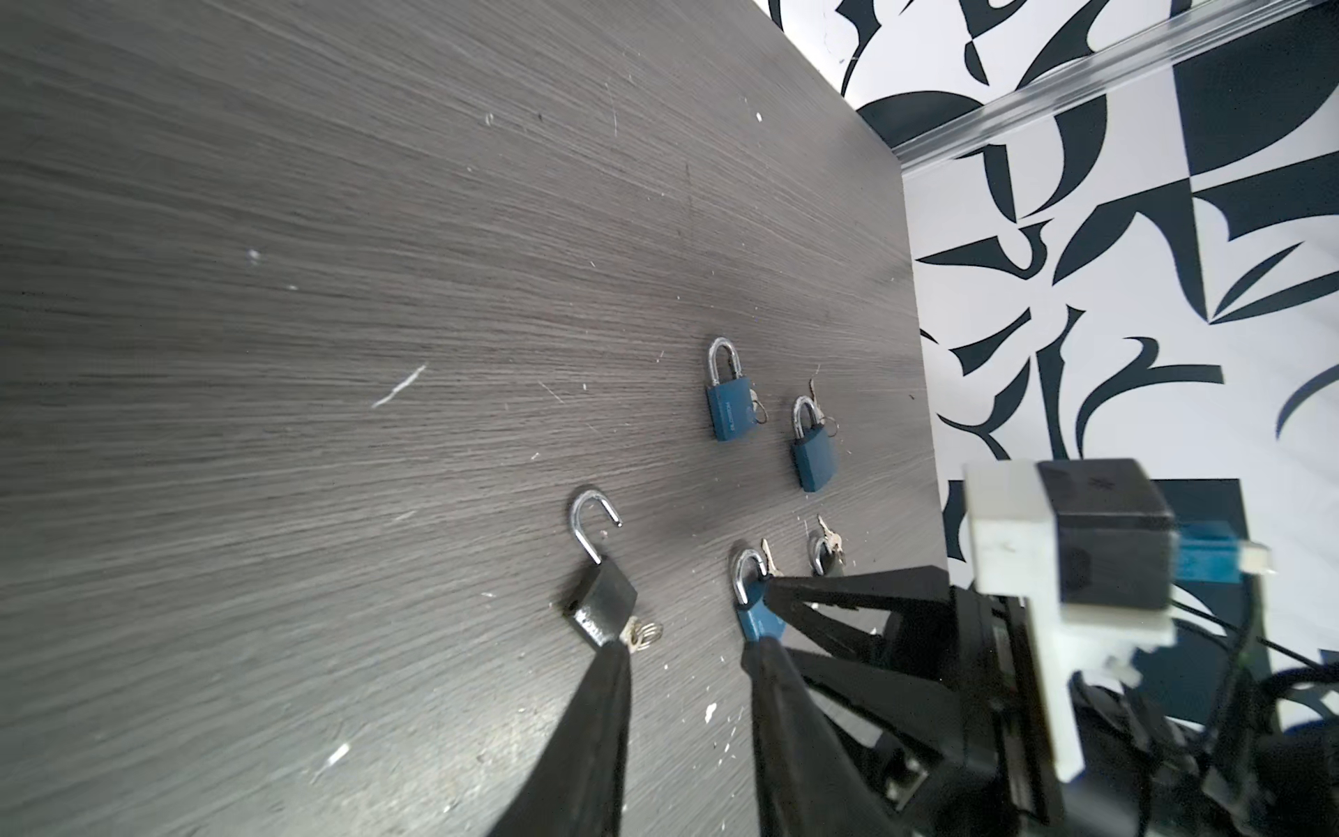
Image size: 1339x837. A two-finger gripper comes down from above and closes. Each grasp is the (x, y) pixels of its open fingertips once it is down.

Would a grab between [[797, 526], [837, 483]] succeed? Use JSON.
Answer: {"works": false, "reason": "misses"}

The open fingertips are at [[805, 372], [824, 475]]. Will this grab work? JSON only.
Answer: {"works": false, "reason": "slips"}

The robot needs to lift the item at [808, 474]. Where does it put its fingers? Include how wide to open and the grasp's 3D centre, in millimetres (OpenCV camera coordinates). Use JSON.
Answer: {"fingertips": [[790, 389], [812, 497]], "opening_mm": 87, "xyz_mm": [96, 34, 390]}

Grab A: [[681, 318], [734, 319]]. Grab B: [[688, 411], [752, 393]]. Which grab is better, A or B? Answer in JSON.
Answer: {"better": "B", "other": "misses"}

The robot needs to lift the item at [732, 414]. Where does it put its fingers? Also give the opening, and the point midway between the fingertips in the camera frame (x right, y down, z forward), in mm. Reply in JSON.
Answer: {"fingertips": [[685, 412], [755, 386]], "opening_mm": 80, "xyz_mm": [26, -1, 320]}

